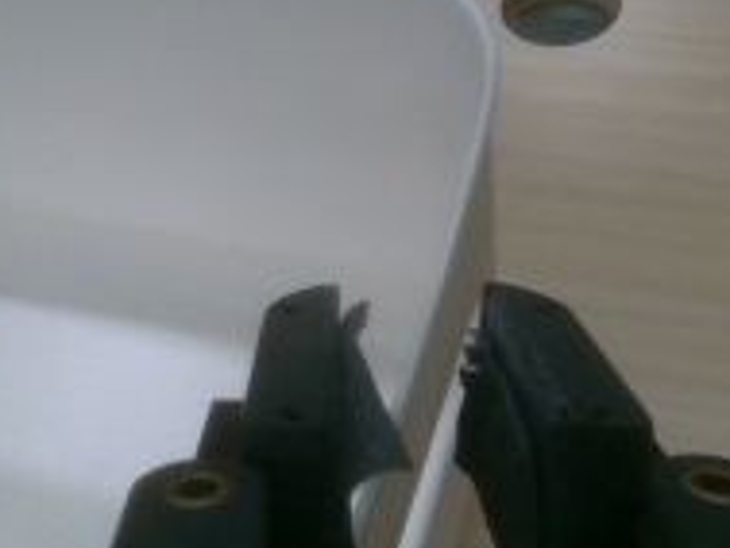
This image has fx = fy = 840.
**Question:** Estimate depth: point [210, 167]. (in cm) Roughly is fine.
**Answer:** 25 cm.

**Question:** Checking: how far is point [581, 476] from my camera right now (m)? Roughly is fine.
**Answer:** 0.07 m.

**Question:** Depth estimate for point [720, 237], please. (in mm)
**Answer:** 286 mm.

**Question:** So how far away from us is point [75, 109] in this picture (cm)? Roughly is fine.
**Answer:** 25 cm.

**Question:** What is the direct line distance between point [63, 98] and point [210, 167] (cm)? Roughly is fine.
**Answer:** 5 cm.

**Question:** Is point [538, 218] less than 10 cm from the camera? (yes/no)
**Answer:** No.

